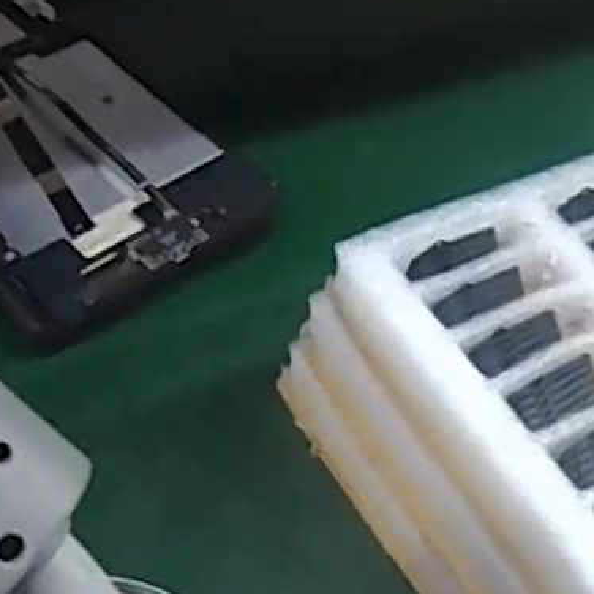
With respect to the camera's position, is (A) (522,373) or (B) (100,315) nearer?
(A) (522,373)

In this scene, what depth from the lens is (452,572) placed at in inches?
14.93

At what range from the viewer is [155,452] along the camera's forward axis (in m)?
0.43

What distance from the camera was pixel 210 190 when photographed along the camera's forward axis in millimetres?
514

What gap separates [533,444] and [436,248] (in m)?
0.10

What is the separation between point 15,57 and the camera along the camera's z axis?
557 millimetres

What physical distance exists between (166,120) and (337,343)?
0.20m

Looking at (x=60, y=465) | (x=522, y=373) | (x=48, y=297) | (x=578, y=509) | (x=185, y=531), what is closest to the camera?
(x=60, y=465)

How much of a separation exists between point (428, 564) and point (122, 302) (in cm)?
18.6

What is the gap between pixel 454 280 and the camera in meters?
0.40

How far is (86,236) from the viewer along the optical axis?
486 millimetres

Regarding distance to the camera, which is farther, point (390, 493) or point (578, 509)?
point (390, 493)

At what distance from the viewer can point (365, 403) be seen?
1.329 feet

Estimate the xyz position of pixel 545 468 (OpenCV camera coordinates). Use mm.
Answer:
(83, 58, 339)

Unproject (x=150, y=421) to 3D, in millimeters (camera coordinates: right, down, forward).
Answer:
(-66, 56, 440)

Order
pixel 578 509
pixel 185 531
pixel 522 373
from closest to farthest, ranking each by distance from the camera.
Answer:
pixel 578 509 → pixel 522 373 → pixel 185 531

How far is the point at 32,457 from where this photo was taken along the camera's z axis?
0.247 ft

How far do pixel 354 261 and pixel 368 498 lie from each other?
103 millimetres

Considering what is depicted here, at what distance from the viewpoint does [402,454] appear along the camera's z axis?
0.39 meters

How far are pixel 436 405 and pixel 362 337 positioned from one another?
1.83 inches

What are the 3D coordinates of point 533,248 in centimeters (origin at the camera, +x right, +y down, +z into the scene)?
(9.4, -1.9, 41.4)

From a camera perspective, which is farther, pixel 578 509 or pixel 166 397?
pixel 166 397

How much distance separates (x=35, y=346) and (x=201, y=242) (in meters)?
0.10
